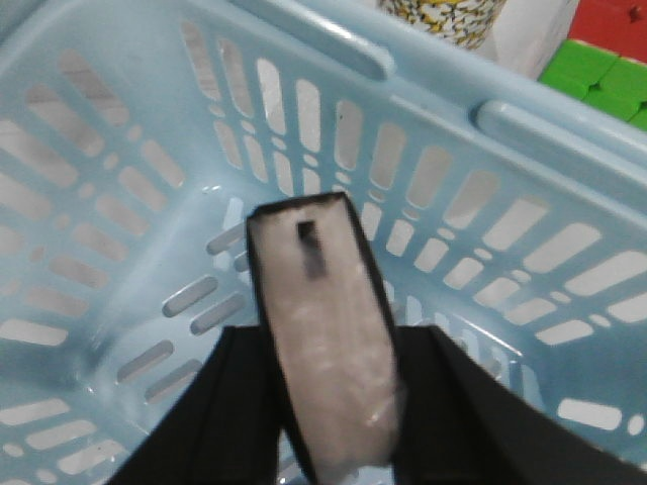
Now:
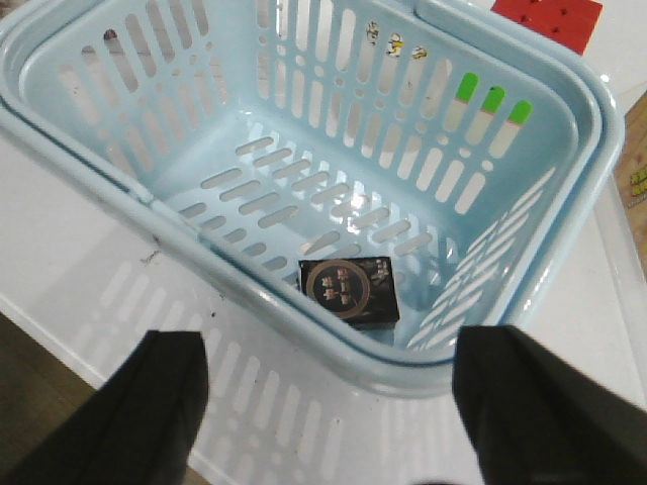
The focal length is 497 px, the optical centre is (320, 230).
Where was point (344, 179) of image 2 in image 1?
hidden
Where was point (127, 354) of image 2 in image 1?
out of view
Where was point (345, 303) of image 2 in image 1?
out of view
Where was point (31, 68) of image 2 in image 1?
out of view
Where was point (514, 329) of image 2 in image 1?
on the gripper
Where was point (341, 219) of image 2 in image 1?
hidden
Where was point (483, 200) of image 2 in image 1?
[587, 346]
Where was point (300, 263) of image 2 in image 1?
hidden
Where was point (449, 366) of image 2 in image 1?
out of view
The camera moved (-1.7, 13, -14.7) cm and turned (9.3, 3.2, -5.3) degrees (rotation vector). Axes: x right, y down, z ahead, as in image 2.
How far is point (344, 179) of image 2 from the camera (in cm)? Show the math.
Match in image 1: hidden, so can't triangulate
Depth ≈ 46.3 cm
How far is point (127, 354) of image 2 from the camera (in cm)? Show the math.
Match in image 1: out of view, so can't triangulate
Depth ≈ 38.6 cm
